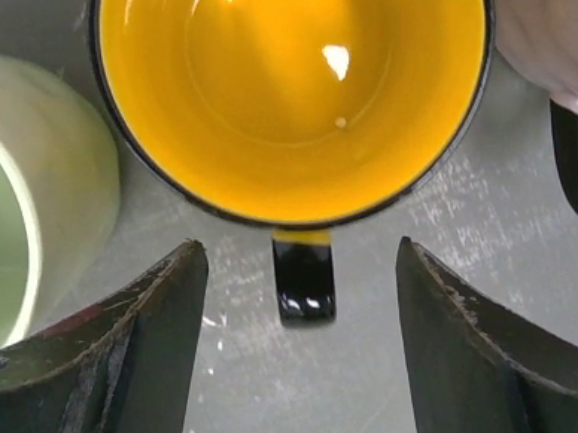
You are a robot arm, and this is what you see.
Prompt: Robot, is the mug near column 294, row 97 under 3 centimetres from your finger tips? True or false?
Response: False.

